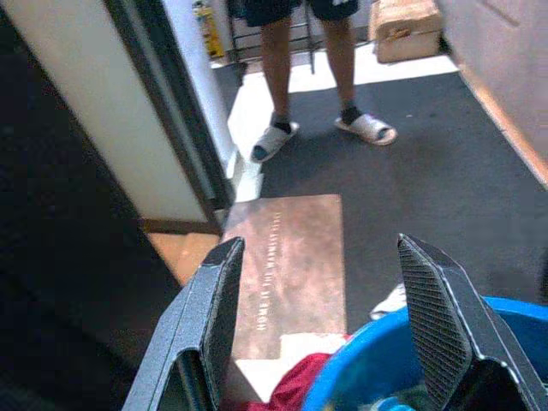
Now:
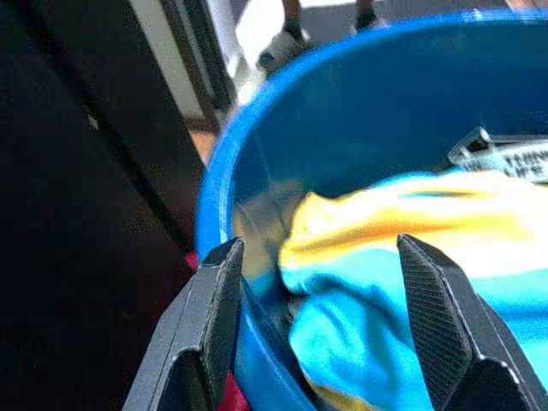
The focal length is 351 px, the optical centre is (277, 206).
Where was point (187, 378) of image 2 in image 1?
on the gripper
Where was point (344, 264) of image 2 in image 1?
out of view
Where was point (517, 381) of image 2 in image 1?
on the gripper
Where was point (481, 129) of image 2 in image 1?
hidden
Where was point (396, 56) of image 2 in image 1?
[406, 328]
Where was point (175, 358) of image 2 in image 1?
on the gripper
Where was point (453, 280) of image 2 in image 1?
on the gripper
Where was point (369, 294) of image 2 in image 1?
out of view
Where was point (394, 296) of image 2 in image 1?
out of view
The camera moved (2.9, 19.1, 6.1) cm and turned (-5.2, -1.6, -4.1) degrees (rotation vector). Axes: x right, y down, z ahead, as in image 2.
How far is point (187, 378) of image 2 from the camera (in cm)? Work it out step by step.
Same point in image 1: it moves with the camera, so can't triangulate
Estimated depth ≈ 7.0 cm
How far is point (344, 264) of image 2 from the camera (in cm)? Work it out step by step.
Same point in image 1: out of view, so can't triangulate
Estimated depth ≈ 18.4 cm
